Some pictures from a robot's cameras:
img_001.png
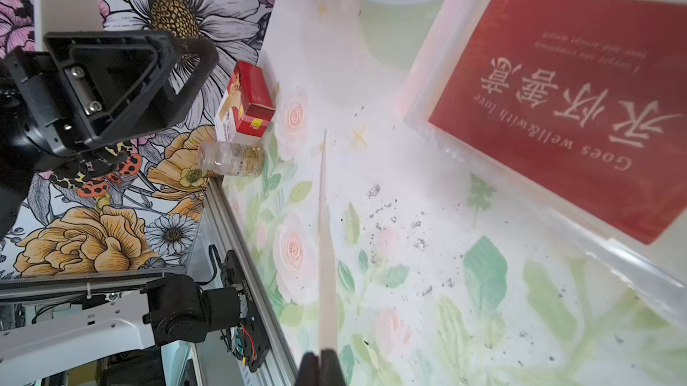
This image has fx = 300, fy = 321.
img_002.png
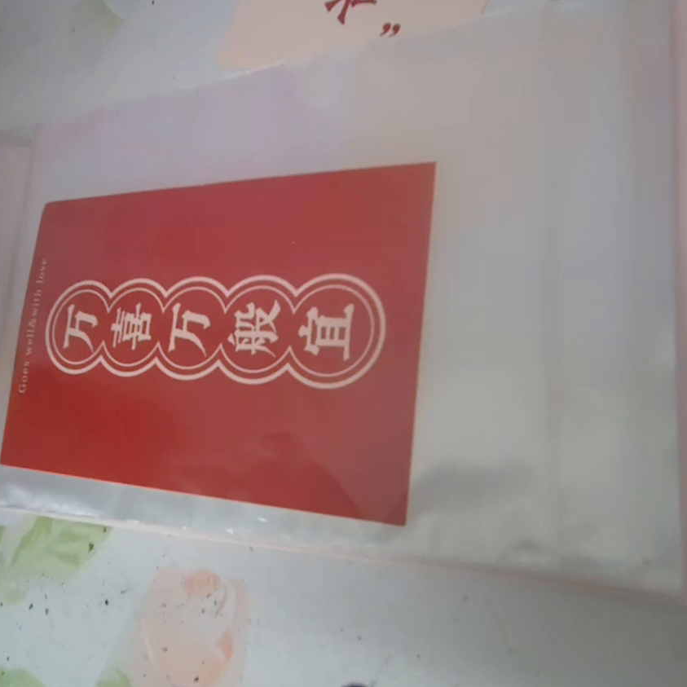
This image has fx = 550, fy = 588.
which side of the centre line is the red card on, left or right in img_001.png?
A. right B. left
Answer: A
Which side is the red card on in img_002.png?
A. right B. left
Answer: B
